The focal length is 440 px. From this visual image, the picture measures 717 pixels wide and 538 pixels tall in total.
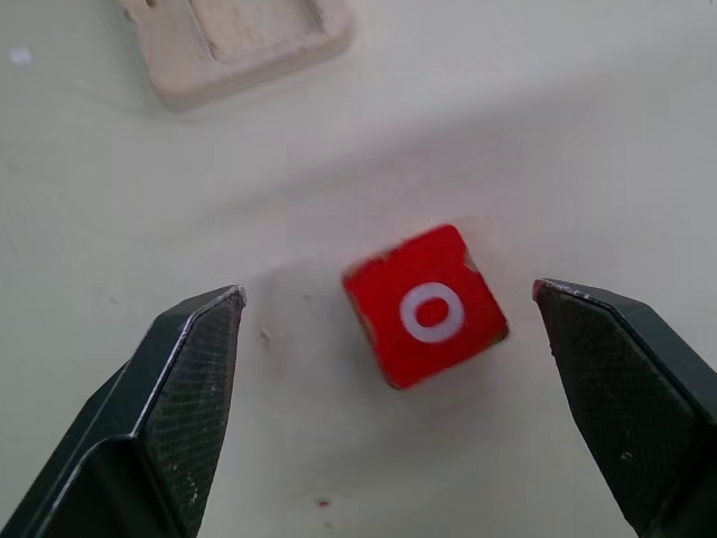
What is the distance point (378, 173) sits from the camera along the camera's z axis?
126 millimetres

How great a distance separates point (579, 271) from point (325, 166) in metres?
0.074

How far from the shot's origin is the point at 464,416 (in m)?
0.104

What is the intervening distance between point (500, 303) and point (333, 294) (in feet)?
0.142

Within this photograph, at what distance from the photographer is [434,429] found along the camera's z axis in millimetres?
104

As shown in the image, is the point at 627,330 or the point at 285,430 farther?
the point at 285,430

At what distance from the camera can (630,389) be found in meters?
0.068

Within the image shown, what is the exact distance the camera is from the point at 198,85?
0.129 m

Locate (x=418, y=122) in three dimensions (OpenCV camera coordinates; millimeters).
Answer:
(19, -43, 129)

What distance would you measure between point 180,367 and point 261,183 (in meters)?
0.070

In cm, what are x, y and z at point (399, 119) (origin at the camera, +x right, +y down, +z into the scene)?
(1.4, -4.4, 12.9)

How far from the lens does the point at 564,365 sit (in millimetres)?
90

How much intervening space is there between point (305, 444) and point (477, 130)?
0.320 feet

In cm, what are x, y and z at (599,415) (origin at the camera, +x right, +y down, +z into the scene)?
(4.3, 2.6, 7.7)

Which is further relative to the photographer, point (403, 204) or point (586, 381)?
point (403, 204)

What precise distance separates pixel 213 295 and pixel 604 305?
7.4 centimetres

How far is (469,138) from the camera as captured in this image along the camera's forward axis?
128mm

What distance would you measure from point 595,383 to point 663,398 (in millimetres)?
16

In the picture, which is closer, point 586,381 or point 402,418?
point 586,381

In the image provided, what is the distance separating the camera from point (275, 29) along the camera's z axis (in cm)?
13.3

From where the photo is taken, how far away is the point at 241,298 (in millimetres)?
98
